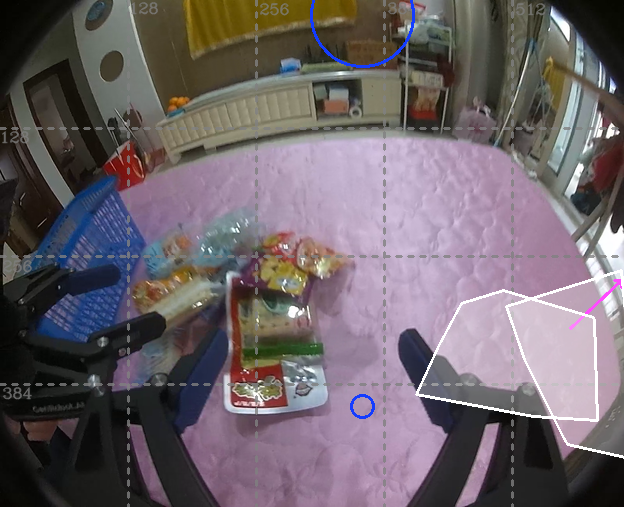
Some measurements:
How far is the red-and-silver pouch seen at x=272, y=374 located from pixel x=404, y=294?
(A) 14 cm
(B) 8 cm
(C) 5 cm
A

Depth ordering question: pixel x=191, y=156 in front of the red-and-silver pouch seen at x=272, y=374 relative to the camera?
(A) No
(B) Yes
A

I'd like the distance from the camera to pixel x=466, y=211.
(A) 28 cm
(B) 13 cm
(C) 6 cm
A

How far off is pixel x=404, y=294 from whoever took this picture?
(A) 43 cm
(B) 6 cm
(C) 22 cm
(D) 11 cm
C

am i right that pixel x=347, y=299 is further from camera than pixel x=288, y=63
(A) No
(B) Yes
A

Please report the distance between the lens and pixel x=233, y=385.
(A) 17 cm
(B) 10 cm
A

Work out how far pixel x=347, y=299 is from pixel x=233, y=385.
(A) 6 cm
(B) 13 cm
B

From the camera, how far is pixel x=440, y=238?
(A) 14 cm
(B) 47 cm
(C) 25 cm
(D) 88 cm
C

